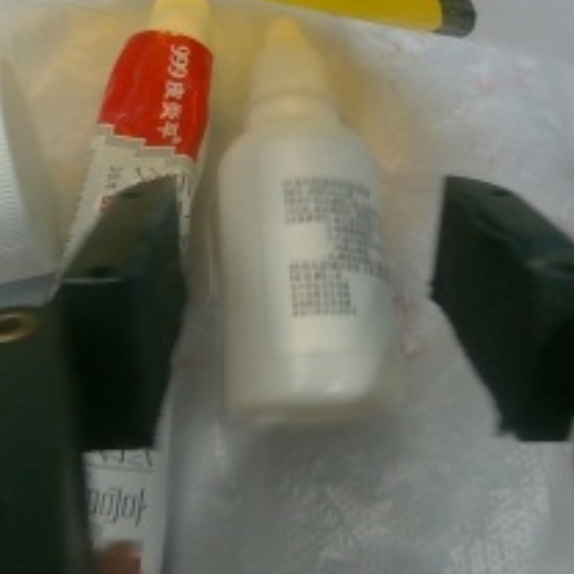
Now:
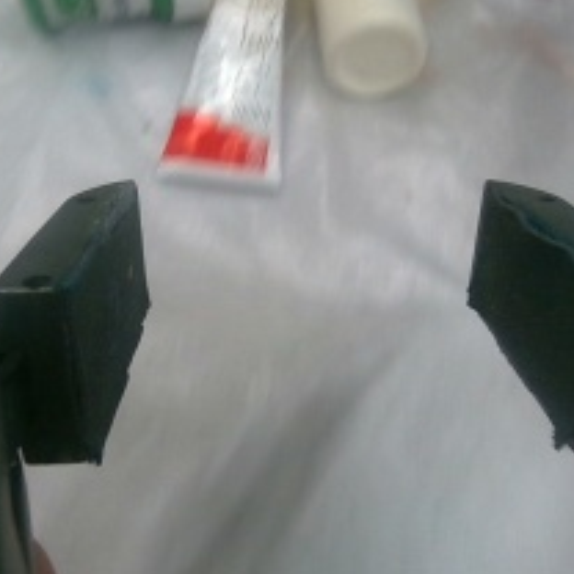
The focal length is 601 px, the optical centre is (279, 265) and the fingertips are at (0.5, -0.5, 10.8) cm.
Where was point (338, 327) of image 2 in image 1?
out of view
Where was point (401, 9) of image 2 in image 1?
[353, 347]
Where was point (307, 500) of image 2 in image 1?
out of view
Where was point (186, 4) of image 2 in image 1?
out of view
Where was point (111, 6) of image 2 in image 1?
out of view
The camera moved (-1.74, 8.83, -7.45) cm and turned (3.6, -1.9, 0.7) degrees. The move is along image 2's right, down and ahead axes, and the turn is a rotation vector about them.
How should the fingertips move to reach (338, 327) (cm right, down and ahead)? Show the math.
Match in image 1: out of view, so can't triangulate
Estimated depth ≈ 15.0 cm
Right of the camera = (x - centre x) * depth / focal length = (338 - 279) * 15.0 / 601 = 1.5 cm
Down from the camera = (y - centre y) * depth / focal length = (327 - 265) * 15.0 / 601 = 1.5 cm
Offset = (right, down, depth) - fingertips = (1.5, 1.5, 15.0) - (0.5, -0.5, 10.8) = (1.0, 2.0, 4.2) cm
Would closing now pinch that exact spot? no
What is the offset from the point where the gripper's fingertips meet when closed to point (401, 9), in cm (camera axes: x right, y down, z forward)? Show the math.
Match in image 1: (353, 347)
Lens distortion: small
With the camera's turn undone = (353, 347) rotated by (-3.6, 1.9, -0.7) degrees = (375, 385)
Parallax in y = 385 - 9 = 376 px
Pixels from centre = 385 - 265 = 120 px
Depth = (focal length * move down - pixels from centre * move ahead) / parallax = (601 * 8.83 - 120 * (-7.45)) / 376 = (5306.83 - (-894)) / 376 = 6200.83 / 376 = 16.5 cm
Right of the camera = (x - centre x) * depth / focal length = (401 - 279) * 16.5 / 601 = 3.3 cm
Down from the camera = (y - centre y) * depth / focal length = (9 - 265) * 16.5 / 601 = -7.0 cm
Offset = (right, down, depth) - fingertips = (3.3, -7.0, 16.5) - (0.5, -0.5, 10.8) = (2.8, -6.5, 5.7) cm
Would closing now pinch that exact spot? no
